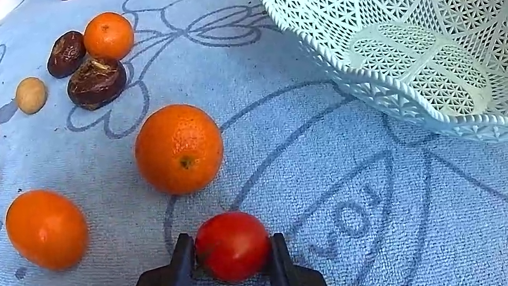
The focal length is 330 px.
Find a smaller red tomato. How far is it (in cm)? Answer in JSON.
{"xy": [233, 246], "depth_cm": 11.1}
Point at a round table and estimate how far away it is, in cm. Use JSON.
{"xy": [469, 266], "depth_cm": 10.2}
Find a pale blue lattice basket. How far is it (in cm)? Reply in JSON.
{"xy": [432, 39], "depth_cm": 19.1}
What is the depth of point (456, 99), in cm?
15.7
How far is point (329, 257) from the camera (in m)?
0.120
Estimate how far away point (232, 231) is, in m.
0.113
